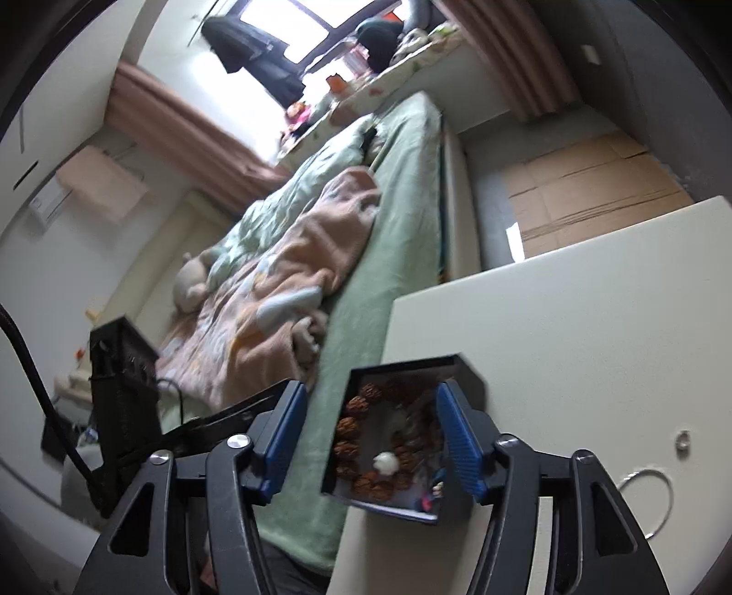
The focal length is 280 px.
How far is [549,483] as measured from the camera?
0.060 metres

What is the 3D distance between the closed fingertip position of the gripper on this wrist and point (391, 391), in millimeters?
98

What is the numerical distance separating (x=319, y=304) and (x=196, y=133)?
6.504ft

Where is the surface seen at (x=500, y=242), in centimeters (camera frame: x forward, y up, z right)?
(88.7, 25.2, 45.2)

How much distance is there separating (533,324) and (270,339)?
323mm

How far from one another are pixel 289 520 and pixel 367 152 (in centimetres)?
92.1

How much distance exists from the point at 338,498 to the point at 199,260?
1.629 m

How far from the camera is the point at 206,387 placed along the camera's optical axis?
0.521 metres

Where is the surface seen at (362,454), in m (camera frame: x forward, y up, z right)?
(0.203, -0.110, -0.006)

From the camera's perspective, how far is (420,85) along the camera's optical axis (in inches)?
45.45

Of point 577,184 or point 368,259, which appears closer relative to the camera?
point 368,259

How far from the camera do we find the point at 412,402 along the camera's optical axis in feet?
0.697

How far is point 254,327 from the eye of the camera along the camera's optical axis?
0.398 m

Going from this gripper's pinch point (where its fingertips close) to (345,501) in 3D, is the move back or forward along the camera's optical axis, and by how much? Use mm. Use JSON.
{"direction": "forward", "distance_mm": 43}

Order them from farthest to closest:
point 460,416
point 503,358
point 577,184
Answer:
point 577,184 > point 503,358 > point 460,416

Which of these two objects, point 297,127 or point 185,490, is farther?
point 297,127

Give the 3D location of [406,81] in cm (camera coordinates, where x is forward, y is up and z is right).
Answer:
(115.0, 128.2, 19.5)

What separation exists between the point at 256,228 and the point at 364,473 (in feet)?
3.618

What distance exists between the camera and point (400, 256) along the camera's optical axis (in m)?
0.427

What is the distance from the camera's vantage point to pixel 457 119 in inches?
50.74

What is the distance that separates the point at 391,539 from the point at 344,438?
0.102 metres

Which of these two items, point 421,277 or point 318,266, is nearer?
point 421,277

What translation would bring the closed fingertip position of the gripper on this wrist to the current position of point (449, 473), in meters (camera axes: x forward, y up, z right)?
(0.015, -0.057, 0.046)

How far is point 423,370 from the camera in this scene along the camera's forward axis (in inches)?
8.13

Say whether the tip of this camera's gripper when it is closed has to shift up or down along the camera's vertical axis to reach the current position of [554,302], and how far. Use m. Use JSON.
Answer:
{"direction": "up", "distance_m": 0.047}

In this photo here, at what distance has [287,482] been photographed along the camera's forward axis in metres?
0.303

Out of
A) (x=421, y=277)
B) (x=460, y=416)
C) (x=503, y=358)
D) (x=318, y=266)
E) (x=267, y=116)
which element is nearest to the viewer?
(x=460, y=416)
